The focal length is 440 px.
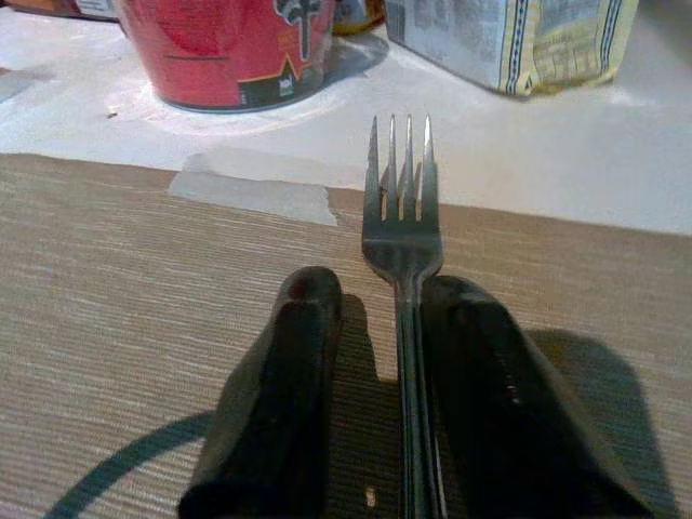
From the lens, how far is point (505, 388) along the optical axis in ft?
0.21

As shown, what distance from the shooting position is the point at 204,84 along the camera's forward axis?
0.21 meters

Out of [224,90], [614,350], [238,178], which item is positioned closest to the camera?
[614,350]

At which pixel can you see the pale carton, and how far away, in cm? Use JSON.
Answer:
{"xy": [507, 38], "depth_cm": 21.2}

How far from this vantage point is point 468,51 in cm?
23.6

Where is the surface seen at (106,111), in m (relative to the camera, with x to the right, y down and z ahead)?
(-0.126, -0.075, 0.229)

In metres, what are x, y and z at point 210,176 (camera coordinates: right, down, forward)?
(-0.055, -0.031, 0.176)

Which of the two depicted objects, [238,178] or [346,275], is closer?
[346,275]

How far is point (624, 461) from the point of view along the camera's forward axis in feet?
0.29

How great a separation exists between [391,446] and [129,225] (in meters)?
0.12

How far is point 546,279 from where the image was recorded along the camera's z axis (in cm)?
12.7

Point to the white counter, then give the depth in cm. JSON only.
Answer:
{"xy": [563, 151], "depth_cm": 18.7}

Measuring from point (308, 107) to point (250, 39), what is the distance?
0.04 meters

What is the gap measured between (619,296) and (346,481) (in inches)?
3.54

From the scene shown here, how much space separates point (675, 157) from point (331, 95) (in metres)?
0.16

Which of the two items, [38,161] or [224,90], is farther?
[224,90]

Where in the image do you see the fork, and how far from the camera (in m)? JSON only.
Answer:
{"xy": [403, 233], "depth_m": 0.144}

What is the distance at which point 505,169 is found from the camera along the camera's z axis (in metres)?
0.18

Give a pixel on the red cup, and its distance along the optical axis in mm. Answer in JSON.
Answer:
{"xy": [233, 50], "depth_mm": 202}

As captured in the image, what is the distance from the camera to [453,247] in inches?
5.45

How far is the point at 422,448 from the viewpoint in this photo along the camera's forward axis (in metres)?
0.09
